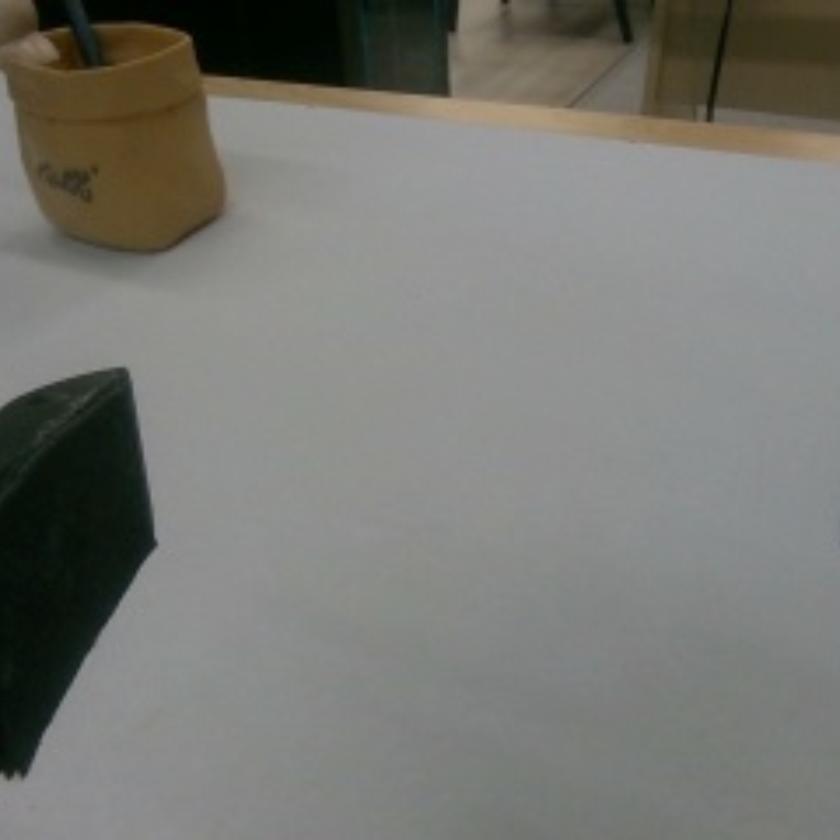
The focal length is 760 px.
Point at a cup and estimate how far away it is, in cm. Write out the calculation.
Pixel: (120, 166)
Endpoints: (21, 158), (209, 117)
Size in pixels = √((209 − 21)² + (158 − 117)²) = 192 px
Physical size ≈ 8.1 cm
Distance from the camera = focal length × physical size ÷ size in pixels = 760 × 8.1 ÷ 192 = 32.1 cm
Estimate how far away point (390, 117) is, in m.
0.457
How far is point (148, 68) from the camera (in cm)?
29.2
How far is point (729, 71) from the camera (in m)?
1.438
